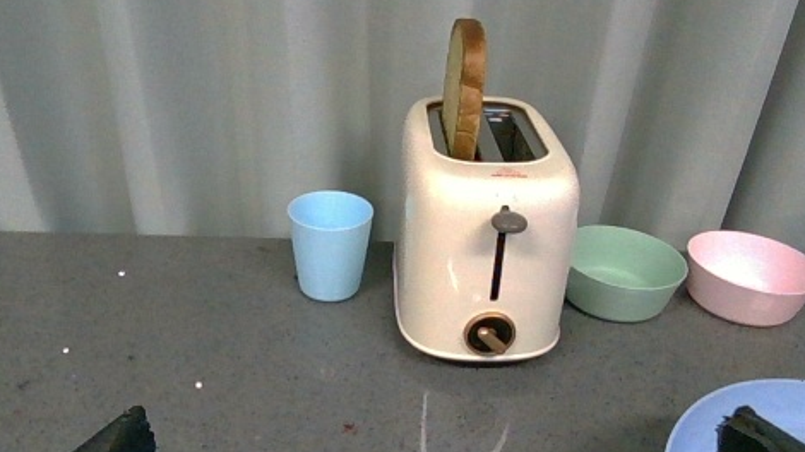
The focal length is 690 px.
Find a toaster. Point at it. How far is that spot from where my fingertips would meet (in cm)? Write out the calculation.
Where the fingertips would meet: pixel (430, 433), depth ≈ 10.2 cm
Toaster: pixel (483, 245), depth ≈ 48.8 cm
Ahead = object depth - fingertip depth = 48.8 - 10.2 = 38.6 cm
Right of the fingertips ≈ 7.2 cm
Down from the fingertips ≈ -5.2 cm
Straight-line distance = sqrt(ahead^2 + right^2 + down^2) = sqrt(38.6^2 + 7.2^2 + (-5.2)^2) = 39.6 cm
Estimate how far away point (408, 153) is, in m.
0.54
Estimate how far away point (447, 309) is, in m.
0.52
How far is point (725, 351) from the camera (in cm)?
59.4
